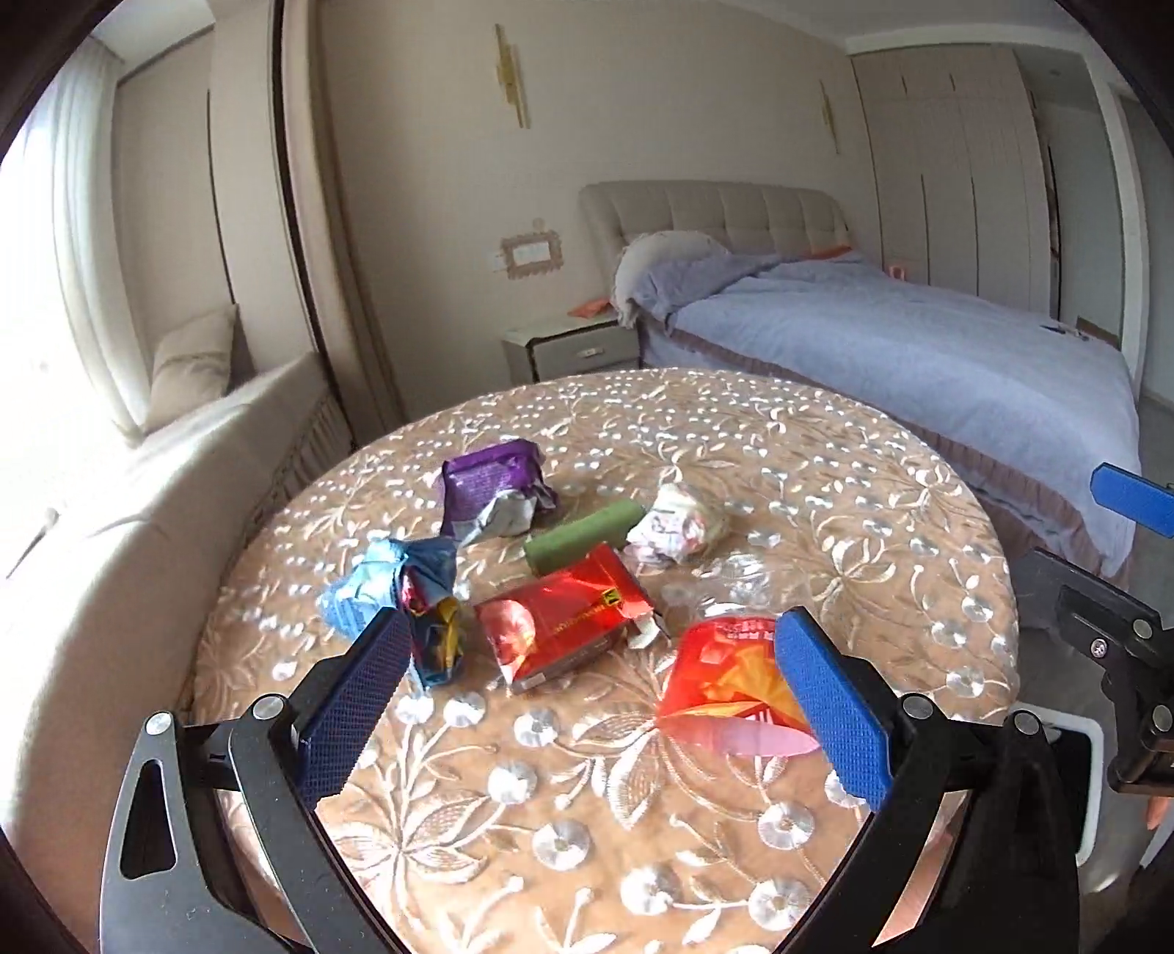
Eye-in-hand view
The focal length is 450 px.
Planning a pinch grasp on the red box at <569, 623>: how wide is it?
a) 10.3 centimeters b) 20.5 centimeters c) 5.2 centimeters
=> c
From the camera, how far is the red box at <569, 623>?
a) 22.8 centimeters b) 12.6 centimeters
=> a
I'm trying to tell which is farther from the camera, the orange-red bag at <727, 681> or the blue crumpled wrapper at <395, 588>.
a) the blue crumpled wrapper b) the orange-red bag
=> a
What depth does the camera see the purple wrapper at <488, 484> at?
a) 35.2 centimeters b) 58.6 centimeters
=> a
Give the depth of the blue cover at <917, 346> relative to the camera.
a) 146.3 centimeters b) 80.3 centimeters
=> b
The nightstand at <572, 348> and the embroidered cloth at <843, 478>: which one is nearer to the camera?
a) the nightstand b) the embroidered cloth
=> b
